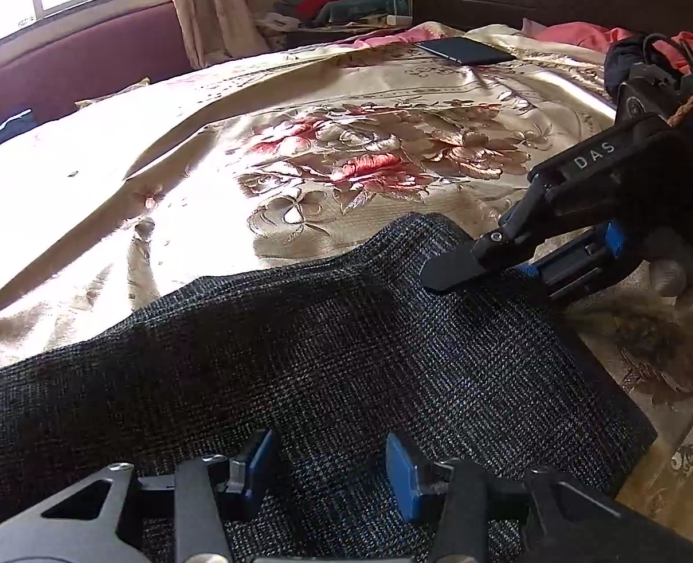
**How far is pixel (449,84) located from the dark phone at (465,50)?
[A] 11.7 cm
[B] 22.7 cm
[C] 6.0 cm
[D] 44.0 cm**
[D] 44.0 cm

**Would the dark phone at (465,50) be more than 120 cm from the camera in this shot?
[A] Yes
[B] No**
[B] No

**How far is the gold floral bedspread at (212,169) from me, looking through this camera?
[A] 40.5 cm
[B] 27.7 cm**
[A] 40.5 cm

**How far off is pixel (537,81) from whoever took this picture?
[A] 104.4 cm
[B] 68.0 cm**
[B] 68.0 cm

**Which one is closer up, pixel (661,471) or pixel (561,528)?
[A] pixel (661,471)
[B] pixel (561,528)**
[B] pixel (561,528)

**Which sits in front relative to the camera, pixel (170,158) or pixel (490,410)?
[A] pixel (490,410)
[B] pixel (170,158)**
[A] pixel (490,410)

